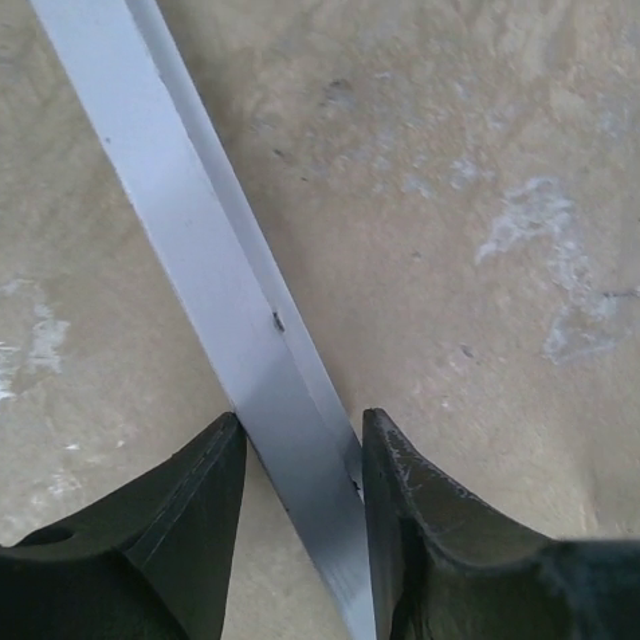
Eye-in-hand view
### does the white bar at column 106, row 30 fall within 6 centimeters of gripper tips
A) Yes
B) No
B)

